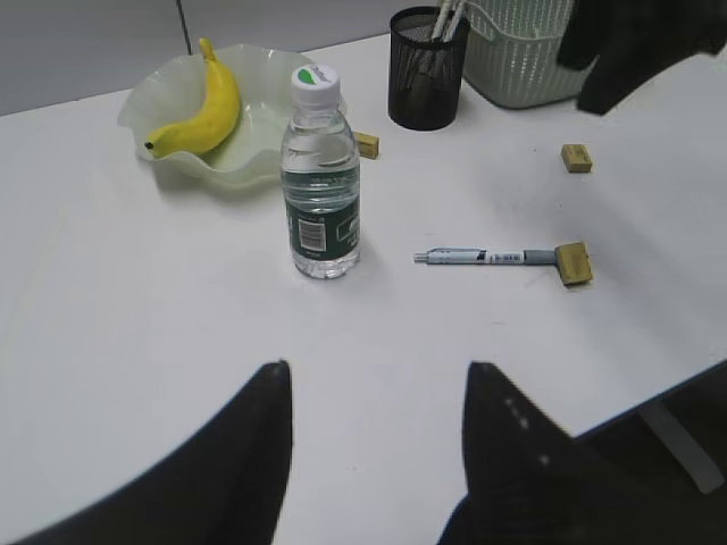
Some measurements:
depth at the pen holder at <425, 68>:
0.564 m.
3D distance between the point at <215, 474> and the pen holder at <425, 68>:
0.539 m.
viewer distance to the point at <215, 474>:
0.076 m.
